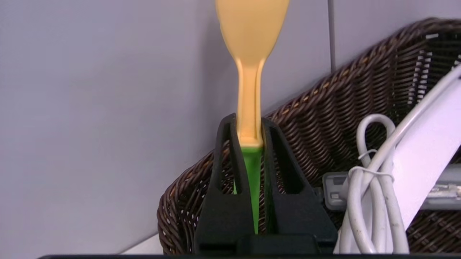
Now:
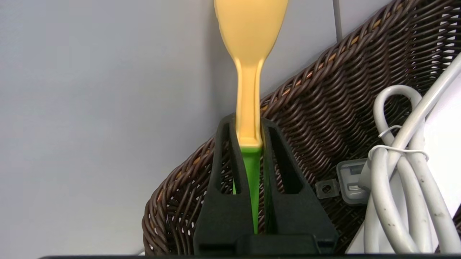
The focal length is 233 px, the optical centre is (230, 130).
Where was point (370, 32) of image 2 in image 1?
[359, 67]
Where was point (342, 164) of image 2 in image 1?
[327, 175]
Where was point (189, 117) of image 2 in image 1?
[201, 126]
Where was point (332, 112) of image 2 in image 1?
[323, 130]
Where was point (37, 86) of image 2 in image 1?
[85, 95]
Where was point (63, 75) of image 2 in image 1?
[106, 88]
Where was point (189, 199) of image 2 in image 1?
[197, 196]
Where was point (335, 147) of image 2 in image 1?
[323, 160]
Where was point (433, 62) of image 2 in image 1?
[409, 93]
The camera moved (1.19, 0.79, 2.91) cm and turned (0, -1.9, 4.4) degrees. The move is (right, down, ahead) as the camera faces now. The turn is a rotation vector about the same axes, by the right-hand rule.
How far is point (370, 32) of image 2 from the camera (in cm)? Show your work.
Same point in image 1: (359, 67)
Lens distortion: small
Corrected for the turn = (359, 67) rotated by (0, 1.9, -4.4) degrees = (364, 56)
Shift in y = 56 - 32 = 24 px
Pixels from centre = 56 - 130 = -74 px
Depth = (focal length * move down - pixels from centre * move ahead) / shift = (233 * 0.79 - (-74) * 2.91) / 24 = (184.07 - (-215.34)) / 24 = 399.41 / 24 = 16.6 cm
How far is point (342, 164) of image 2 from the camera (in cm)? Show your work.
Same point in image 1: (327, 175)
Lens distortion: small
Corrected for the turn = (327, 175) rotated by (0, 1.9, -4.4) degrees = (339, 168)
Shift in y = 168 - 164 = 4 px, too small to triangulate
Depth by eye ≈ 19.1 cm
